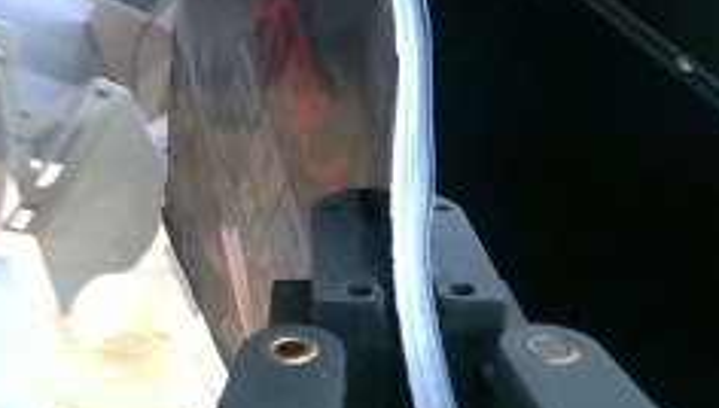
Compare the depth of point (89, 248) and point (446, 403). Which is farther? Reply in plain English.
Given point (89, 248) and point (446, 403), the farther one from the lens is point (89, 248).
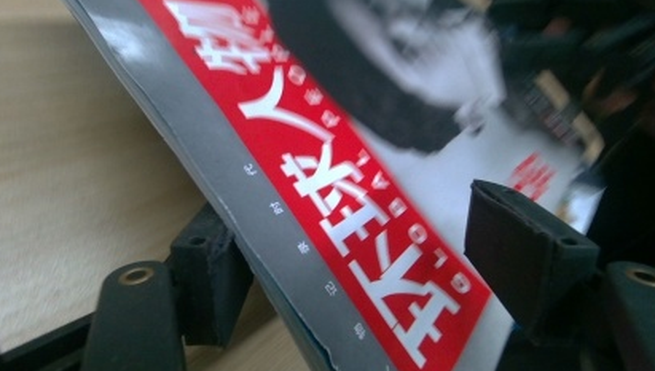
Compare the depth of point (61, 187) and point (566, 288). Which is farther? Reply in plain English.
Given point (61, 187) and point (566, 288), the farther one from the lens is point (61, 187).
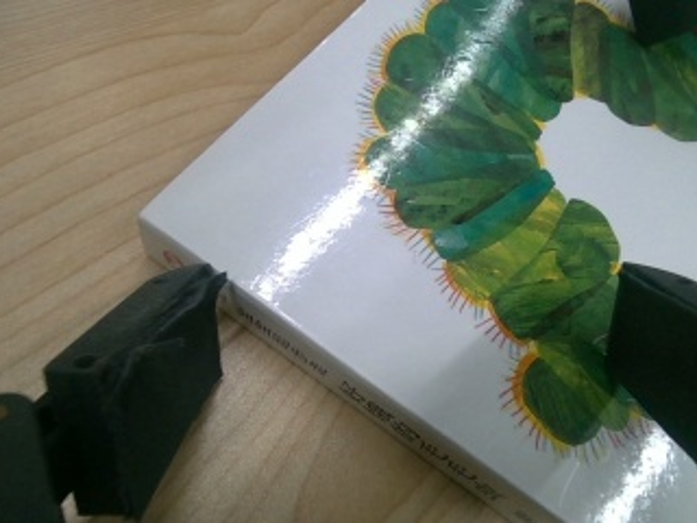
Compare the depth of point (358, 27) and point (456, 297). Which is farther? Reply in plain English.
Given point (358, 27) and point (456, 297), the farther one from the lens is point (358, 27).
